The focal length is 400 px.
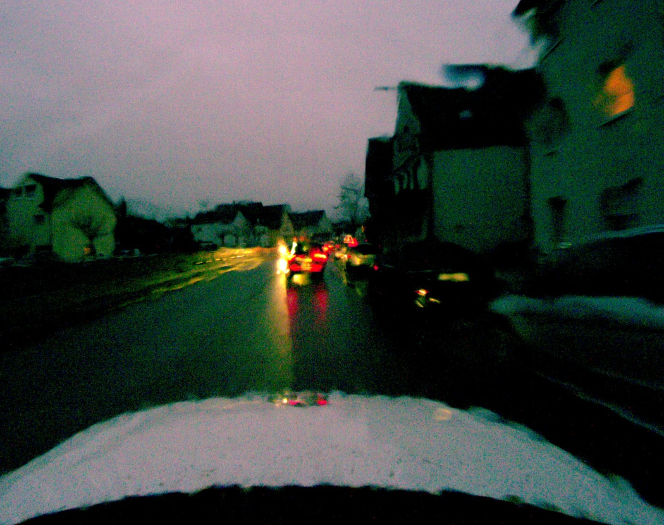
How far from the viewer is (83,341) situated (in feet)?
20.4

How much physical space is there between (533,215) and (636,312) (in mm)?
11754

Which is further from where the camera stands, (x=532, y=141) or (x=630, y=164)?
(x=532, y=141)

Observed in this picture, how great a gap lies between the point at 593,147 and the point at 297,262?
33.7ft

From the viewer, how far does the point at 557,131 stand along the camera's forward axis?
1211 centimetres

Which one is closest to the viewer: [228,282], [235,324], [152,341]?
[152,341]

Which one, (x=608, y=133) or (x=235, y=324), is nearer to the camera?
(x=235, y=324)

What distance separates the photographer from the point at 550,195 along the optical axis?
40.4 ft

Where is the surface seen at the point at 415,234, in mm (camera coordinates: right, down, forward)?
(4313, -1481, 21852)

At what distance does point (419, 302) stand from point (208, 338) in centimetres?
392

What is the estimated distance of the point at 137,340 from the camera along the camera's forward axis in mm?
6322

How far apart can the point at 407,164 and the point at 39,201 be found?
1342 inches

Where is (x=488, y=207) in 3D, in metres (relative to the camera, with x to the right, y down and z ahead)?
(7.03, -2.50, 19.07)

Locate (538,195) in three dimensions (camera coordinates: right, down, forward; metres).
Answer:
(6.37, -2.10, 13.19)

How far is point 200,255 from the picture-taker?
2102 cm

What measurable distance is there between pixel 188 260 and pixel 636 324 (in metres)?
18.3

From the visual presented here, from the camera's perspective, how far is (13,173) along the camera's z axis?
114 feet

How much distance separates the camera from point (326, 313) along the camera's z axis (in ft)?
29.2

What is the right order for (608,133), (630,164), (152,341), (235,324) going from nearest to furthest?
(152,341), (235,324), (630,164), (608,133)

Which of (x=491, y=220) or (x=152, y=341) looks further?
(x=491, y=220)

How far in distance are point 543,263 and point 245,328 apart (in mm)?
4964

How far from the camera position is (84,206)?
39.4m

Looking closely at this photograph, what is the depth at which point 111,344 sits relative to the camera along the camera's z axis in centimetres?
621
